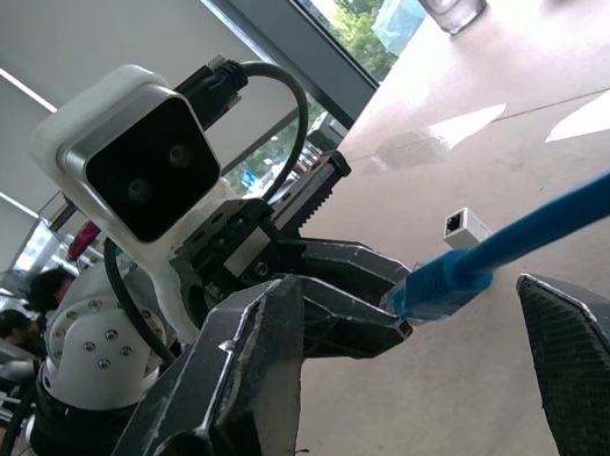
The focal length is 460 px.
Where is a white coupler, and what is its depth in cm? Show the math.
Position in the image: (459, 228)
Edge pixels: (449, 245), (477, 217)
Apparent size = √((477 - 449)² + (245 - 217)²) = 40 px
Actual size ≈ 2.5 cm
Distance from the camera = focal length · actual size / apparent size = 460 · 2.5 / 40 = 28.8 cm
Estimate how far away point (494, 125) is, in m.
0.373
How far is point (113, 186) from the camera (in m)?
0.146
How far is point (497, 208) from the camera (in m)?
0.299
